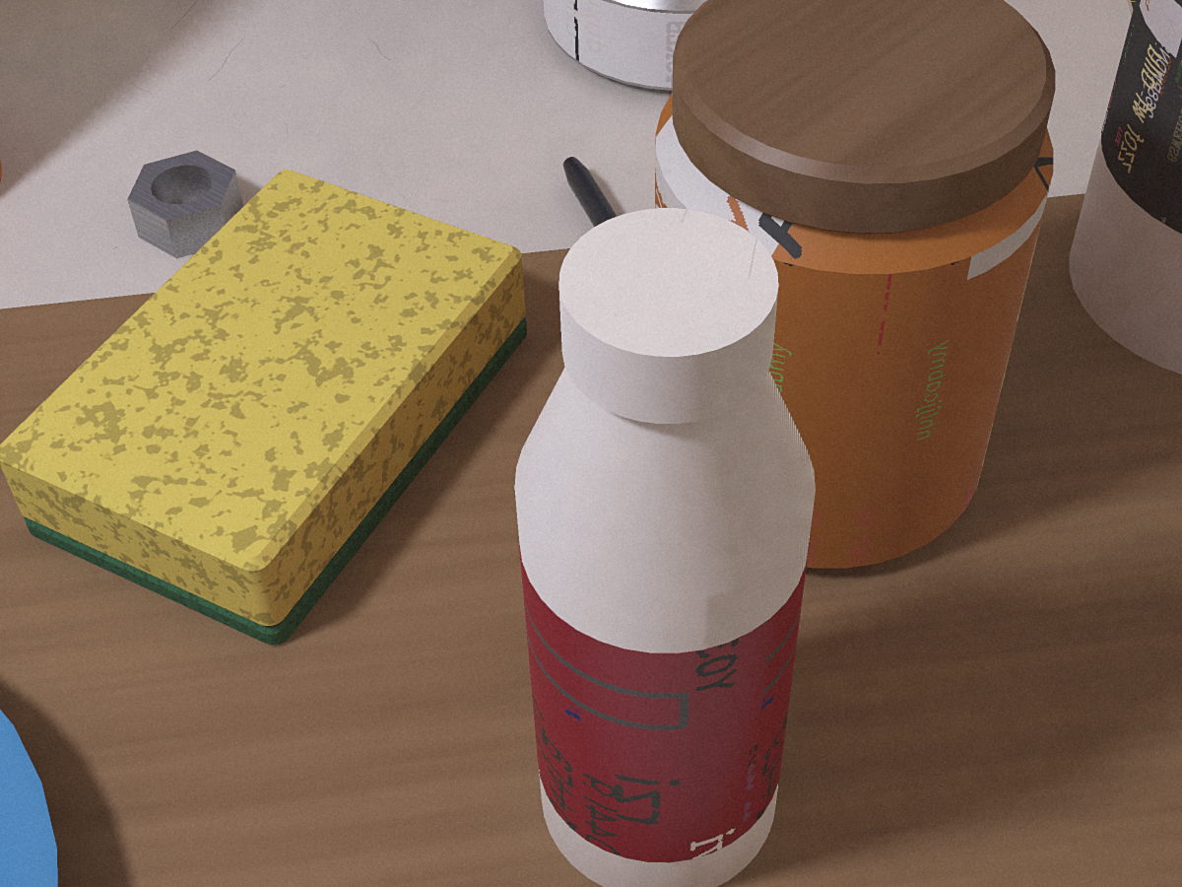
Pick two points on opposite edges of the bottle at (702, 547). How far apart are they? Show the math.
Actual span ≈ 4.4 cm
Edges: (519, 547), (808, 547)
Span in the image = 808 − 519 = 289 px
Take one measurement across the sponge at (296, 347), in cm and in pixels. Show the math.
Actual span ≈ 11.2 cm
Edges: (118, 575), (405, 209)
Span in the image = √((405 − 118)² + (575 − 209)²) = 465 px
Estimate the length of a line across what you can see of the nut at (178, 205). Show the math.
Actual span ≈ 2.9 cm
Edges: (133, 218), (240, 189)
Span in the image = √((240 − 133)² + (218 − 189)²) = 111 px
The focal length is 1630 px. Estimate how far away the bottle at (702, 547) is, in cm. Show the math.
Distance from the camera = focal length × actual span / span in the image = 1630 × 4.4 / 289 = 24.8 cm
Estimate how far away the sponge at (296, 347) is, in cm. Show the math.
Distance from the camera = focal length × actual span / span in the image = 1630 × 11.2 / 465 = 39.3 cm
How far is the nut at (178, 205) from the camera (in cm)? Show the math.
Distance from the camera = focal length × actual span / span in the image = 1630 × 2.9 / 111 = 42.6 cm
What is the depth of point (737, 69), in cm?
29.8
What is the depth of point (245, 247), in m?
0.393
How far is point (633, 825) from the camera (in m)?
0.290
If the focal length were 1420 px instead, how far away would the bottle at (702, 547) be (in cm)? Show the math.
Distance from the camera = focal length × actual span / span in the image = 1420 × 4.4 / 289 = 21.6 cm
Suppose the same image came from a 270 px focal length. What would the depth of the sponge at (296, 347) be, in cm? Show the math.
Distance from the camera = focal length × actual span / span in the image = 270 × 11.2 / 465 = 6.5 cm
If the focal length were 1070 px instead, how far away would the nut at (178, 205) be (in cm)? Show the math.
Distance from the camera = focal length × actual span / span in the image = 1070 × 2.9 / 111 = 28.0 cm
